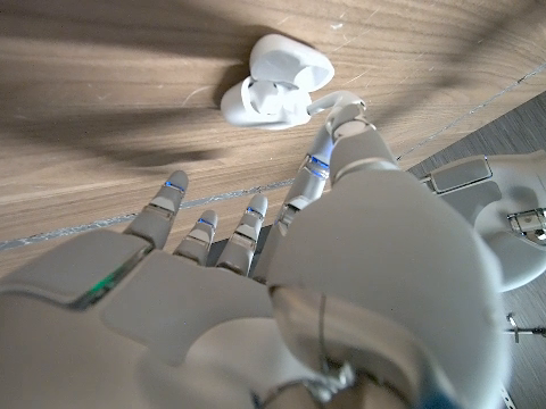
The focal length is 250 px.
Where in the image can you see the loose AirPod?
(329, 102)

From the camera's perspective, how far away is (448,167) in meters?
0.28

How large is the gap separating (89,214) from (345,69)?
0.23m

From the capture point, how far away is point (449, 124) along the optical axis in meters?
0.48

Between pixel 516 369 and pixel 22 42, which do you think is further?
pixel 516 369

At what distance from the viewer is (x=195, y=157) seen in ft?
0.66

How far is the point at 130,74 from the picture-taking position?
112 mm

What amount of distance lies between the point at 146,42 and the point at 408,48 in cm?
18.4

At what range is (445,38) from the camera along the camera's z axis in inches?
8.34

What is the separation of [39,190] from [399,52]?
267 mm

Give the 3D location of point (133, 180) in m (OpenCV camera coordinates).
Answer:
(-0.111, -0.018, 0.190)

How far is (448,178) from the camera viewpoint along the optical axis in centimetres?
27.5

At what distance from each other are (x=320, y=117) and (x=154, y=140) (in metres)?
0.15

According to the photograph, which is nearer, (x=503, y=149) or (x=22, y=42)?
(x=22, y=42)

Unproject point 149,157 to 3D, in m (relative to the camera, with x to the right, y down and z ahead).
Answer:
(-0.089, -0.031, 0.173)

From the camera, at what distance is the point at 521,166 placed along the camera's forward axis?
0.25 m

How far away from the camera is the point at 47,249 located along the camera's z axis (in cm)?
22.8
